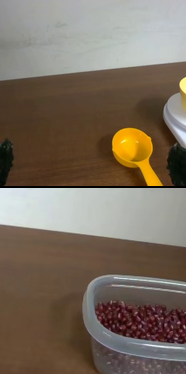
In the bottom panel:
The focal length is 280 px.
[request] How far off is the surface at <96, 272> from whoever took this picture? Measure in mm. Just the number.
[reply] 490
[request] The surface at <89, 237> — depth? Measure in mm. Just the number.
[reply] 618
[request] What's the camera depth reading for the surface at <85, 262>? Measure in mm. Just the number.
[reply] 518
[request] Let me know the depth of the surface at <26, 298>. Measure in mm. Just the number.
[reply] 400
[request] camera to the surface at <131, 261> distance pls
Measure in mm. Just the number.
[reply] 546
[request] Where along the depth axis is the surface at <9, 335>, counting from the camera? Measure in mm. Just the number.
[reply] 334
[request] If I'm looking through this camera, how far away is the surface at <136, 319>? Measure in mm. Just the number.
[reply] 323
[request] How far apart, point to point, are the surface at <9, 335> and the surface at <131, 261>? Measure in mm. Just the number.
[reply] 295
